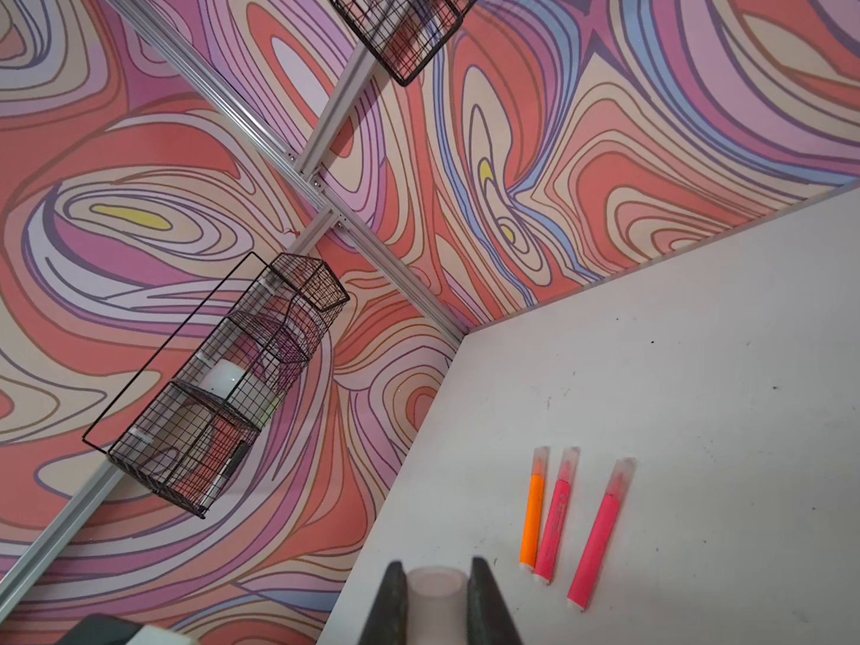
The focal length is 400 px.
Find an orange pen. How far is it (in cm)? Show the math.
Position in the image: (527, 558)
Endpoints: (526, 569), (543, 447)
Span in the image = √((543 − 526)² + (569 − 447)²) = 123 px
Physical span ≈ 13.5 cm
Distance from the camera = focal length × physical span ÷ span in the image = 400 × 13.5 ÷ 123 = 43.9 cm
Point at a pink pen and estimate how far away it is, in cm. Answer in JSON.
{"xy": [586, 575], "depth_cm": 35.2}
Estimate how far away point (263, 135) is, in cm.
74.4
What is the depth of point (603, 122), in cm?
50.1
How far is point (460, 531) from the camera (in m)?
0.52
